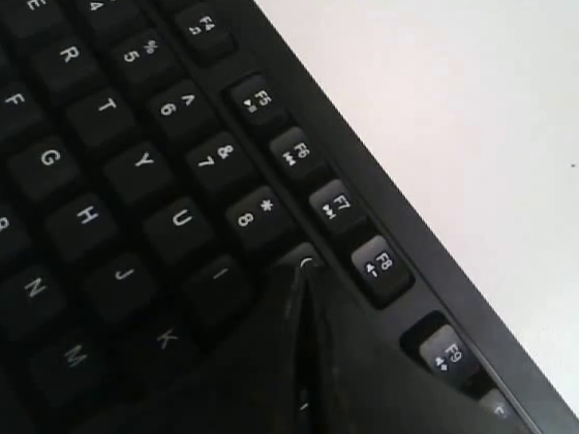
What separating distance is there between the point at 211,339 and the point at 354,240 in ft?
0.147

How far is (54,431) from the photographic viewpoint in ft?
0.400

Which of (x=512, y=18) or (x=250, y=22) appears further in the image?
(x=512, y=18)

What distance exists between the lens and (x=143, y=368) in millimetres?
126

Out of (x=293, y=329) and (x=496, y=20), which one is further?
(x=496, y=20)

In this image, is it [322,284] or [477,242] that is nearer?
[322,284]

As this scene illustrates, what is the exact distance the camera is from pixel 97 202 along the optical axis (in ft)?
0.439

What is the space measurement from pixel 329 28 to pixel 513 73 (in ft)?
0.230

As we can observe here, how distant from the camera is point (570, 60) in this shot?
190 mm

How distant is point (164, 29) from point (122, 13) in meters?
0.012

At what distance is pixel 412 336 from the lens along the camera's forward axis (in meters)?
0.135

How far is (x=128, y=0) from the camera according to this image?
0.148 m

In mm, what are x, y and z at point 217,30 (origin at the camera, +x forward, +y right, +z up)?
(149, -21, 55)

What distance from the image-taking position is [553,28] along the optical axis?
193mm

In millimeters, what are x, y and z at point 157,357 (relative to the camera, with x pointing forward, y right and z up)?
(127, -32, -34)

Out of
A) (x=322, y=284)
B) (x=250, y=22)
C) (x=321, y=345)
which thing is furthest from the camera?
(x=250, y=22)

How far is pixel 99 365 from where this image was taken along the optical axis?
12.5 centimetres

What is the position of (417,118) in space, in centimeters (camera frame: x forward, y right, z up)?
(17.6, 4.5, 3.4)

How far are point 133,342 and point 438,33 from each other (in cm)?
14.7

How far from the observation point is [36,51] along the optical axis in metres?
0.142

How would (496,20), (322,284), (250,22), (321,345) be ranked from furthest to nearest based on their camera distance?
(496,20)
(250,22)
(322,284)
(321,345)

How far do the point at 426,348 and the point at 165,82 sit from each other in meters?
0.101
